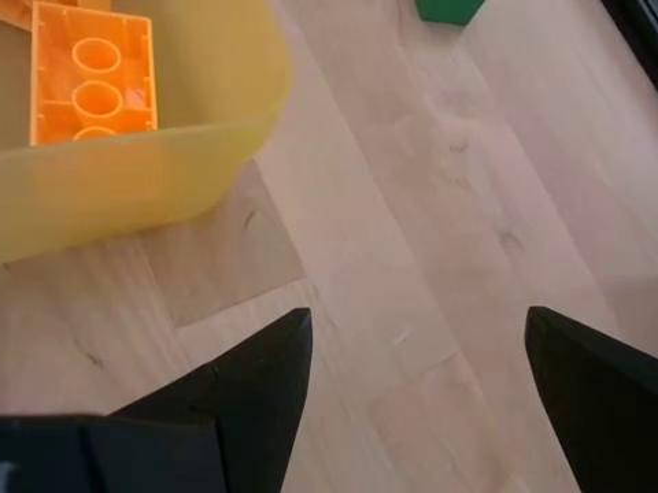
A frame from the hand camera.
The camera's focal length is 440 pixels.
Before approaching the yellow bin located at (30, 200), the arm must first move three inches left and one inch up.
